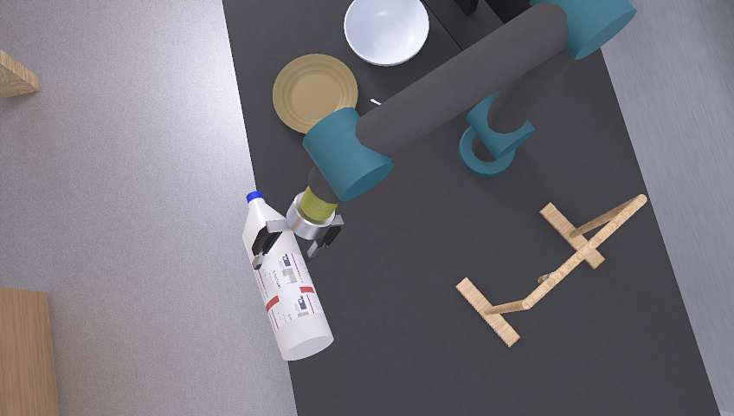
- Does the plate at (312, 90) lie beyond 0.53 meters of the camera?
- yes
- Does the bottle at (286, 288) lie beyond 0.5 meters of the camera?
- yes
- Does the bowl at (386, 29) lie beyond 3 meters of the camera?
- no
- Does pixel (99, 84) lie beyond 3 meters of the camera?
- no
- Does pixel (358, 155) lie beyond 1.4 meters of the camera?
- no
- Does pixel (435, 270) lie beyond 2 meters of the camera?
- no
